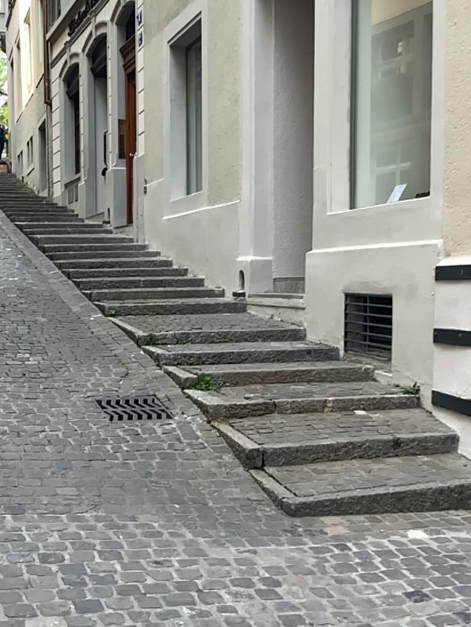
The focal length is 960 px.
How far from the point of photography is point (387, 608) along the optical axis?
334 centimetres

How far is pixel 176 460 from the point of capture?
4763 mm

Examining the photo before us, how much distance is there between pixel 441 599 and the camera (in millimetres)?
3443

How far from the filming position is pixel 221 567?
3548 millimetres

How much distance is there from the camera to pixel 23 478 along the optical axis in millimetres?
4192

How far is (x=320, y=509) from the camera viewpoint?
169 inches

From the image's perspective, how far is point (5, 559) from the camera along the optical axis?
3358 mm
